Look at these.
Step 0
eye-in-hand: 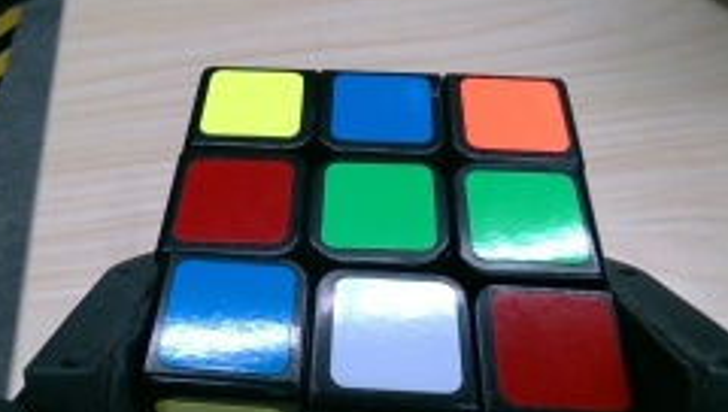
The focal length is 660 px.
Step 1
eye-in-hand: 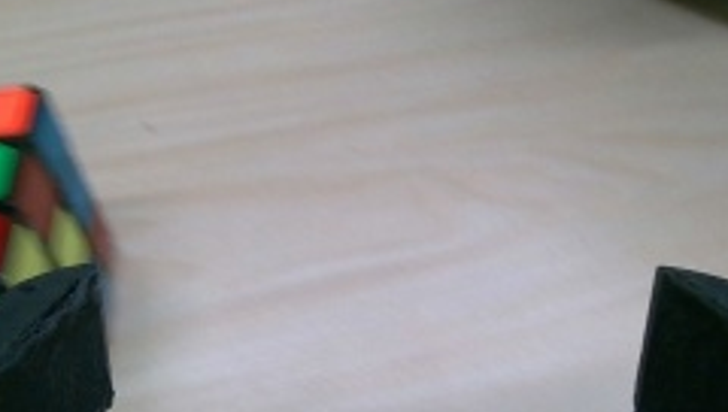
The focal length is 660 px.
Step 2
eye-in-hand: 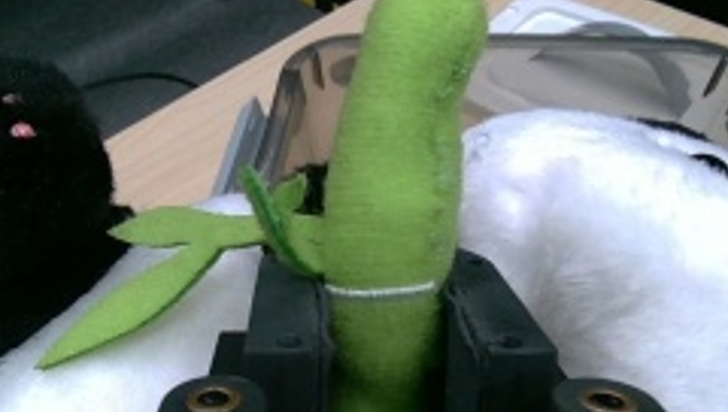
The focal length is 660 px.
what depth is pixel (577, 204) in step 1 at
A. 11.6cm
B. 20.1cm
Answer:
B
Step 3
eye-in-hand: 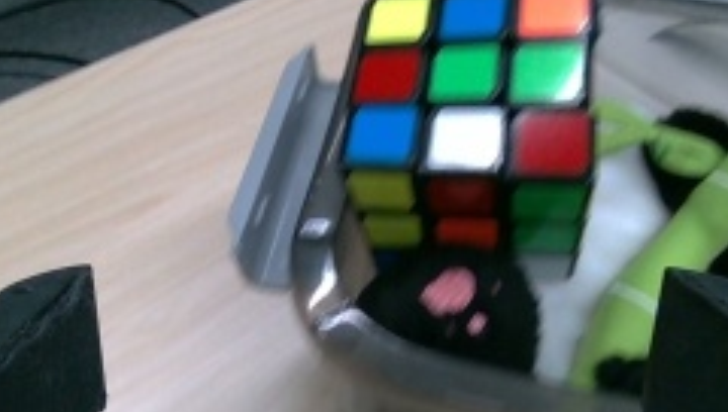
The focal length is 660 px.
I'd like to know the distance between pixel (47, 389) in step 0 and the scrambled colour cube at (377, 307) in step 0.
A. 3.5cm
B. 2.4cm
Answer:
A
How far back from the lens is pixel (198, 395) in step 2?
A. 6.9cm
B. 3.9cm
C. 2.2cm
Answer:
A
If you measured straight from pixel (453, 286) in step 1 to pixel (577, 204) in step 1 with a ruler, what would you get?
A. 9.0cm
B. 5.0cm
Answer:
B
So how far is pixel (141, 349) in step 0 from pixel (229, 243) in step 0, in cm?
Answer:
1.6cm
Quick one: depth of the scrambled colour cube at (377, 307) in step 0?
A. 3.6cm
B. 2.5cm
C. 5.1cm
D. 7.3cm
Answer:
D
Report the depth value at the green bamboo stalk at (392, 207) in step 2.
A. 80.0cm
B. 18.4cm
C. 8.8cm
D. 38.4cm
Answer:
C
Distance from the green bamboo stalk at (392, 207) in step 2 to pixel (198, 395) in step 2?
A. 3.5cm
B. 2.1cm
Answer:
A
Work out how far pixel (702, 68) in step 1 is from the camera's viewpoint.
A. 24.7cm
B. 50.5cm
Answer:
A
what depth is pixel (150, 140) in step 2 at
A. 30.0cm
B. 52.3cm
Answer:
B
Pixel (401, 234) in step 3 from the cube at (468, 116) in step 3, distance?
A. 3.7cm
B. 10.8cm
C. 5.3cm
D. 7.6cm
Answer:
A
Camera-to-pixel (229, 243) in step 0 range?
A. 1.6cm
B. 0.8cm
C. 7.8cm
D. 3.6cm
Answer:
C
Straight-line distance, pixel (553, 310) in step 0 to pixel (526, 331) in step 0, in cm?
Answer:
0.5cm
